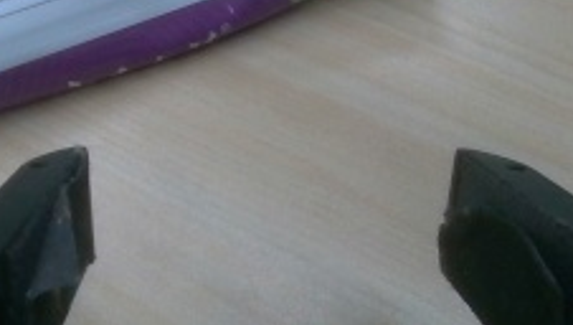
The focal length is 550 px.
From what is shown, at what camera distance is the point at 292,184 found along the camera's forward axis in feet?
0.482

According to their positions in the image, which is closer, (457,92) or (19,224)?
(19,224)

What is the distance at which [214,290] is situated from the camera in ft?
0.430

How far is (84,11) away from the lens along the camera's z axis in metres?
0.141

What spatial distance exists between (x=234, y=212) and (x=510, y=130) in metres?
0.080

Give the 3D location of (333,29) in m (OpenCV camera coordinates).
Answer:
(0.014, -0.042, 0.175)

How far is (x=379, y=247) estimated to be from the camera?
140mm

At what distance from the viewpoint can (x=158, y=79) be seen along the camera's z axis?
6.35 inches

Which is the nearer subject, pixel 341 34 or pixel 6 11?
pixel 6 11

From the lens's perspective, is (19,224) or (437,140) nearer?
(19,224)

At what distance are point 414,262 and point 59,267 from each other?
88 millimetres

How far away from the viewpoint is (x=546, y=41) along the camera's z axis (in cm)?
17.8

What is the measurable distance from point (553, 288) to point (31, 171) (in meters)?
0.075

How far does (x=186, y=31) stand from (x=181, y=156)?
0.036 metres

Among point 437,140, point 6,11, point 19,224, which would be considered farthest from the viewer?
point 437,140

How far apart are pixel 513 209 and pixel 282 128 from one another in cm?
8.4

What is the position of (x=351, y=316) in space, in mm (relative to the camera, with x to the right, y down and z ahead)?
(14, 35, 131)

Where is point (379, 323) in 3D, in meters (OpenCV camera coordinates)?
(0.020, 0.037, 0.130)

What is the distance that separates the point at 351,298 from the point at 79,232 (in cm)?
6.9

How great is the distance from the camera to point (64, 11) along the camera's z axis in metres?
0.139

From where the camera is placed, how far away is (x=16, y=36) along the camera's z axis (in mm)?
135

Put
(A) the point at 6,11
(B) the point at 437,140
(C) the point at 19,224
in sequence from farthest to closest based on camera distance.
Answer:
(B) the point at 437,140 → (A) the point at 6,11 → (C) the point at 19,224

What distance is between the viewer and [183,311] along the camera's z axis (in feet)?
0.419
